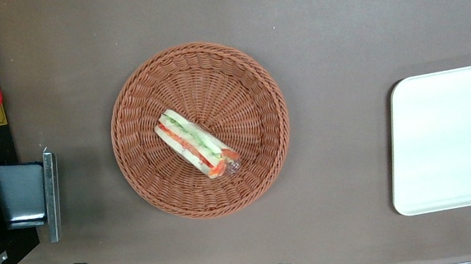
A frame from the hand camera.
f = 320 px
In reality, the basket is 29.0 centimetres wide.
The picture puts the sandwich at a depth of 48.7 centimetres.
Judging by eye, the basket is 52.6 centimetres from the camera.
